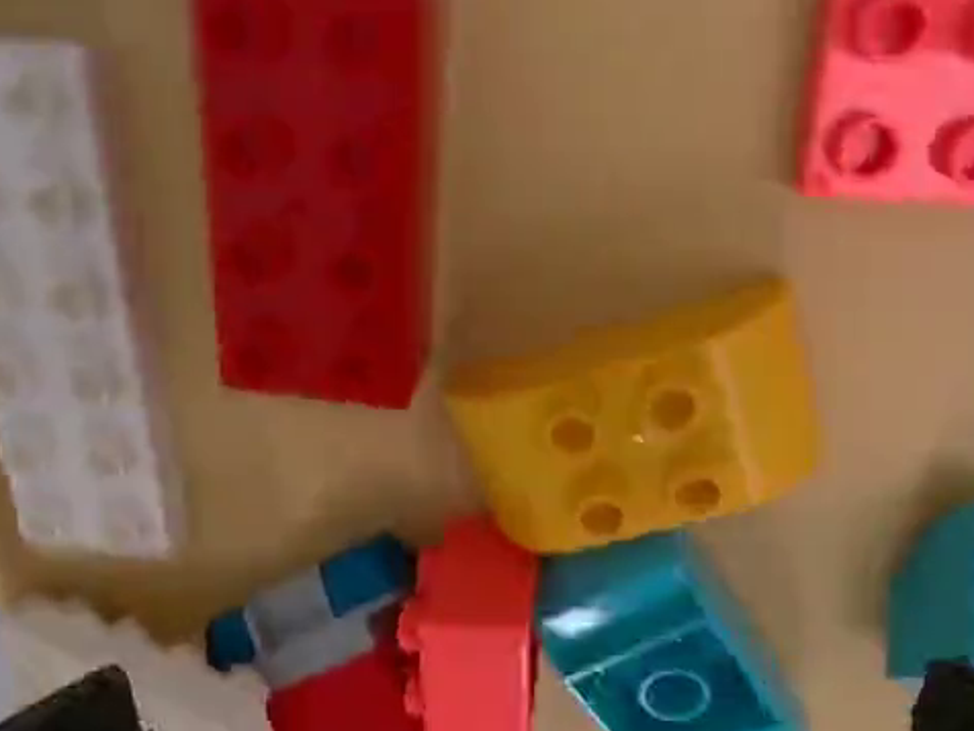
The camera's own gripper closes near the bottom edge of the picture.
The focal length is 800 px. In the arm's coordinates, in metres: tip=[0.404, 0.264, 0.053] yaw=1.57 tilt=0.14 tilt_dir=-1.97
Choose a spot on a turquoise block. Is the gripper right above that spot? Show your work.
Turquoise block: pixel (643, 582)
Spot straight below the gripper: (566, 501)
Gap right in the picture ≈ 0.014 m
Gap up in the picture ≈ -0.016 m
Picture right, in the arm's axes = (cos(yaw), sin(yaw)) = (cos(1.57), sin(1.57)) = (0.001, 1.000)
Picture up, in the arm's axes = (-sin(yaw), cos(yaw)) = (-1.000, 0.001)
Move = gap right · picture right + gap up · picture up = 0.014 · (0.001, 1.000) + (-0.016) · (-1.000, 0.001) = (0.016, 0.014) m
Goal = tip + move = (0.404, 0.264) + (0.016, 0.014) = (0.420, 0.278) m
Distance to move = √(0.016² + 0.014²) = 0.021 m
Lined up (within 0.02 m)? 0.021 ≥ 0.02, so no
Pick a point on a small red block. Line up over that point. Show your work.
Small red block: pixel (473, 658)
Spot straight below the gripper: (566, 501)
Gap right in the picture ≈ -0.015 m
Gap up in the picture ≈ -0.027 m
Picture right, in the arm's axes = (cos(yaw), sin(yaw)) = (cos(1.57), sin(1.57)) = (0.001, 1.000)
Picture up, in the arm's axes = (-sin(yaw), cos(yaw)) = (-1.000, 0.001)
Move = gap right · picture right + gap up · picture up = -0.015 · (0.001, 1.000) + (-0.027) · (-1.000, 0.001) = (0.027, -0.015) m
Goal = tip + move = (0.404, 0.264) + (0.027, -0.015) = (0.431, 0.249) m
Distance to move = √(0.027² + (-0.015)²) = 0.031 m
Lined up to begin with (within 0.02 m)? 0.031 ≥ 0.02, so no
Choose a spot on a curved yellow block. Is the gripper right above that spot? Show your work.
Curved yellow block: pixel (653, 420)
Spot straight below the gripper: (566, 501)
Gap right in the picture ≈ 0.015 m
Gap up in the picture ≈ 0.016 m
Picture right, in the arm's axes = (cos(yaw), sin(yaw)) = (cos(1.57), sin(1.57)) = (0.001, 1.000)
Picture up, in the arm's axes = (-sin(yaw), cos(yaw)) = (-1.000, 0.001)
Move = gap right · picture right + gap up · picture up = 0.015 · (0.001, 1.000) + 0.016 · (-1.000, 0.001) = (-0.016, 0.015) m
Goal = tip + move = (0.404, 0.264) + (-0.016, 0.015) = (0.388, 0.279) m
Distance to move = √((-0.016)² + 0.015²) = 0.022 m
Lined up (within 0.02 m)? 0.022 ≥ 0.02, so no
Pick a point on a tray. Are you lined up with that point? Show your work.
Tray: pixel (612, 84)
Spot straight below the gripper: (566, 501)
Gap right in the picture ≈ 0.006 m
Gap up in the picture ≈ 0.068 m
Picture right, in the arm's axes = (cos(yaw), sin(yaw)) = (cos(1.57), sin(1.57)) = (0.001, 1.000)
Picture up, in the arm's axes = (-sin(yaw), cos(yaw)) = (-1.000, 0.001)
Move = gap right · picture right + gap up · picture up = 0.006 · (0.001, 1.000) + 0.068 · (-1.000, 0.001) = (-0.068, 0.006) m
Goal = tip + move = (0.404, 0.264) + (-0.068, 0.006) = (0.336, 0.270) m
Distance to move = √((-0.068)² + 0.006²) = 0.068 m
Lined up (within 0.02 m)? 0.068 ≥ 0.02, so no
